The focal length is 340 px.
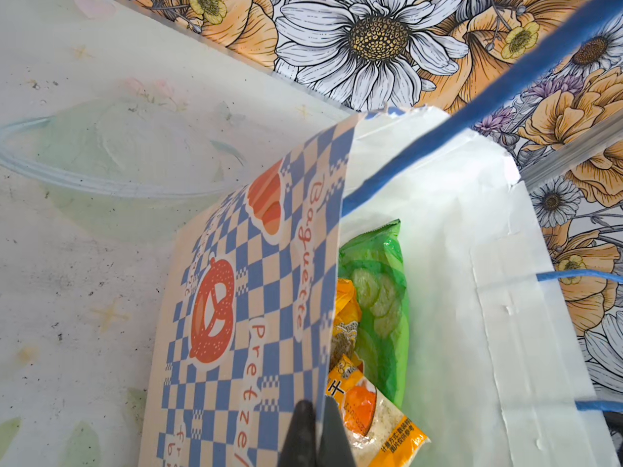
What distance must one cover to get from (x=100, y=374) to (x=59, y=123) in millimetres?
263

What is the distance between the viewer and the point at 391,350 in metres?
0.29

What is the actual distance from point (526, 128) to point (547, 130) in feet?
0.18

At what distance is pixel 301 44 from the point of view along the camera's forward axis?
59.8cm

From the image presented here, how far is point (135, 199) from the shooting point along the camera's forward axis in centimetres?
38.8

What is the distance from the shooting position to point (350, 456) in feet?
0.24

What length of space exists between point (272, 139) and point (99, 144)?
235 mm

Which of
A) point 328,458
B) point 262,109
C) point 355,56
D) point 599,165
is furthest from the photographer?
point 599,165

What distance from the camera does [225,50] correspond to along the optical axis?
0.60m

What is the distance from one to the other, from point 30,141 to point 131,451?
12.07 inches

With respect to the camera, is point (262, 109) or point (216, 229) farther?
point (262, 109)

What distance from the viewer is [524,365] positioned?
22.8 centimetres

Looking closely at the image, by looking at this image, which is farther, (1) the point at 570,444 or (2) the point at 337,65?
(2) the point at 337,65

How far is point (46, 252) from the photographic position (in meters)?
0.33

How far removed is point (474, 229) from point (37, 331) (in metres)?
0.38

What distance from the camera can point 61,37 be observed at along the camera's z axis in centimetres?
43.2

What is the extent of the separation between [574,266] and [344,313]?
719mm

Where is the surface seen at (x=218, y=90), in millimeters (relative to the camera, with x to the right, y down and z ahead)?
(-144, -207, 524)

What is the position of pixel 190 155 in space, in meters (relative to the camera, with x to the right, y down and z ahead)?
(-0.158, -0.096, 0.450)

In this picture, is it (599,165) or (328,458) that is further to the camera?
(599,165)

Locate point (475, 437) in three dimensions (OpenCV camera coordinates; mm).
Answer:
(113, 131, 234)

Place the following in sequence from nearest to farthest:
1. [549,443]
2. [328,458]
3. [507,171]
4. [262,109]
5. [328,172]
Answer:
[328,458] < [328,172] < [549,443] < [507,171] < [262,109]

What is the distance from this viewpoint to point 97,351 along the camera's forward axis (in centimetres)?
31.1
